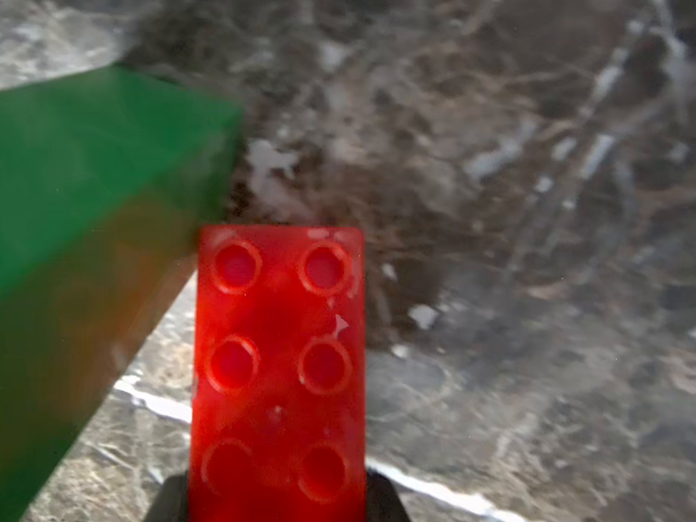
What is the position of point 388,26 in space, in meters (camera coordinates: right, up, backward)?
(0.007, 0.041, -0.090)

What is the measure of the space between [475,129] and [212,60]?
5.5cm

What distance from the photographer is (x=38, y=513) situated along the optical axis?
16.3 centimetres

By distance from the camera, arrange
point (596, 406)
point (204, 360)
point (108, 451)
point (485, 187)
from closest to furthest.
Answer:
point (204, 360)
point (485, 187)
point (596, 406)
point (108, 451)

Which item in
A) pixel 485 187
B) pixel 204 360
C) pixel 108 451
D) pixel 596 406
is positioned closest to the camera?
pixel 204 360

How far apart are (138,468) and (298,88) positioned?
0.121 meters

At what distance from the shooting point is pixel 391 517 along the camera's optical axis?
85mm

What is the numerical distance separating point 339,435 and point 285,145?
54mm

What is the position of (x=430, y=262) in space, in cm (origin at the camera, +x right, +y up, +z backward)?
(1.7, 0.0, -11.1)

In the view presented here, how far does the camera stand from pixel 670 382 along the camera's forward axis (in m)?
0.120

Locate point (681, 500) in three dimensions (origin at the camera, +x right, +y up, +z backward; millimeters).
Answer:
(78, -53, -135)

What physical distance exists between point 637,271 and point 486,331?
0.031m

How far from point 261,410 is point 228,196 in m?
0.046

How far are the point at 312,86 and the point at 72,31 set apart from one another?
0.053 meters

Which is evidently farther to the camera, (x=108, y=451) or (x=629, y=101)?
(x=108, y=451)

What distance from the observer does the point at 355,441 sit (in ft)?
0.278

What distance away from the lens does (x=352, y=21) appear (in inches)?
3.55

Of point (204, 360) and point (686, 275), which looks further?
point (686, 275)

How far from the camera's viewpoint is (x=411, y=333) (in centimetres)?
12.0

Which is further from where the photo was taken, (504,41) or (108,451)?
(108,451)

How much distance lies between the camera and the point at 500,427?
130mm

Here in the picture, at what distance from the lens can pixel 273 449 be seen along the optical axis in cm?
8.3

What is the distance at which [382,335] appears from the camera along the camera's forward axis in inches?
4.75
